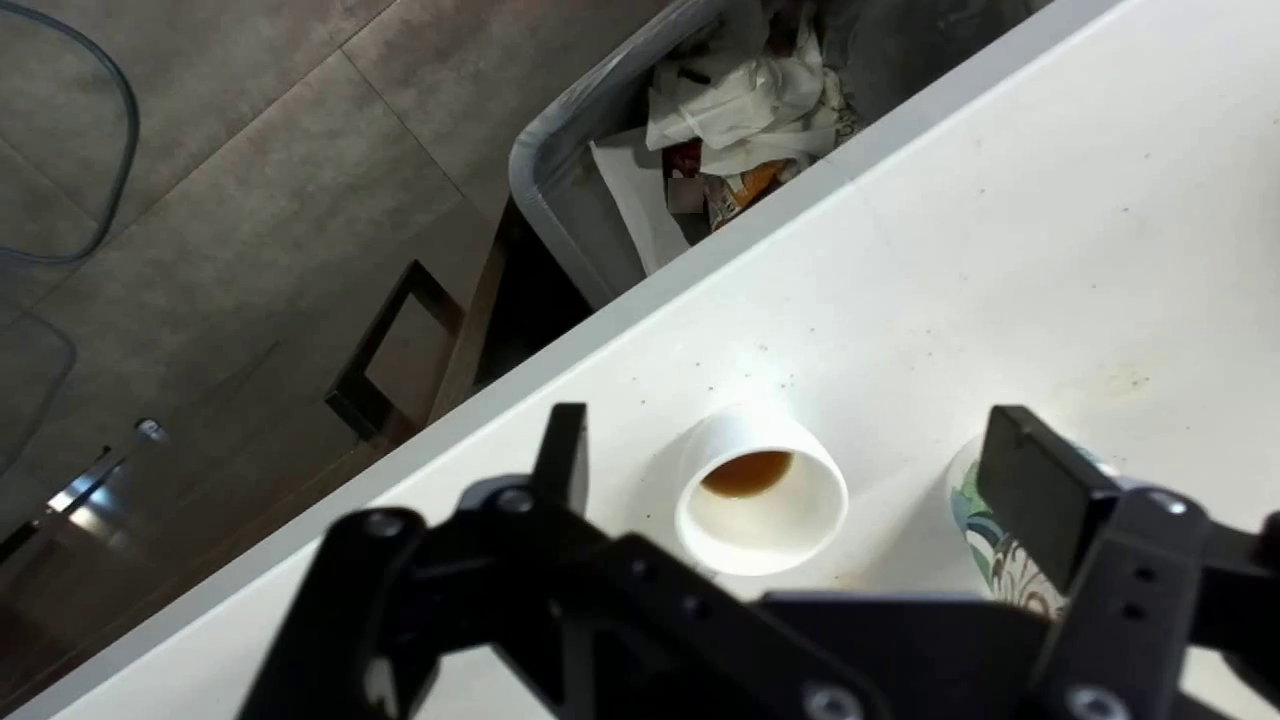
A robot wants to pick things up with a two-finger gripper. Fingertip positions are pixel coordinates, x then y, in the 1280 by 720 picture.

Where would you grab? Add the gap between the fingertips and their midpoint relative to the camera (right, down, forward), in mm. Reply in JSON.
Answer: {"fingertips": [[645, 497], [847, 431]], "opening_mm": 84, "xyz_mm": [40, 40, 292]}

